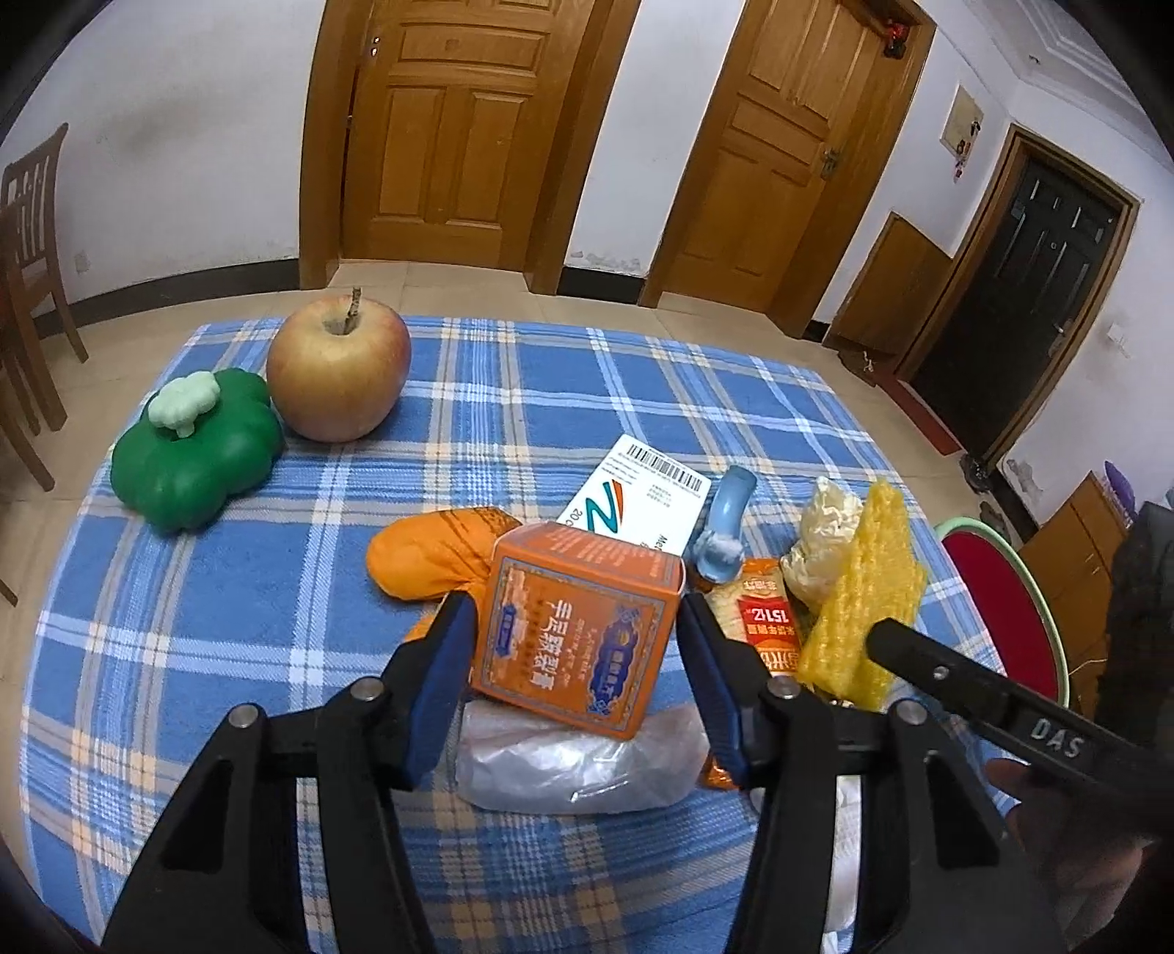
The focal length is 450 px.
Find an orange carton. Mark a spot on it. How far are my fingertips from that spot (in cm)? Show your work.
Where the fingertips would meet: at (581, 603), depth ≈ 13.1 cm
Orange carton: at (580, 610), depth ≈ 10.6 cm
Ahead = object depth − fingertip depth = 10.6 − 13.1 = -2.5 cm
Right of the fingertips ≈ 0.0 cm
Down from the fingertips ≈ -0.5 cm
Distance = √(ahead² + right² + down²) = √((-2.5)² + 0.0² + (-0.5)²) = 2.5 cm
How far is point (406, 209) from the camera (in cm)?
143.8
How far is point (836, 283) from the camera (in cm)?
189.9
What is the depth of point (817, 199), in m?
1.692
